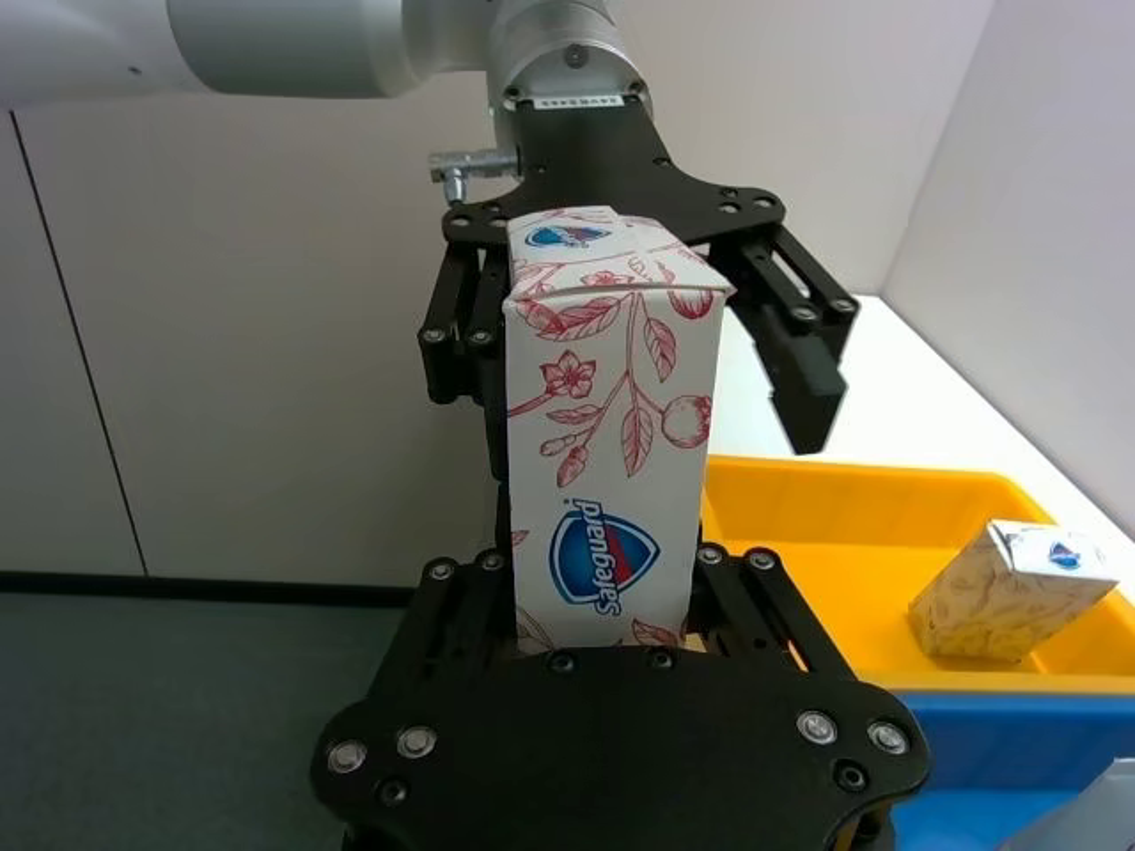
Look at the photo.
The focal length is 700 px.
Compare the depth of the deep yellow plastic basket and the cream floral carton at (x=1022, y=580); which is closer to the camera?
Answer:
The cream floral carton.
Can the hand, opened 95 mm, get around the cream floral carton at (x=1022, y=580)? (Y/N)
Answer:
Y.
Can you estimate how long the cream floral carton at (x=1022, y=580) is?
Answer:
108 mm.
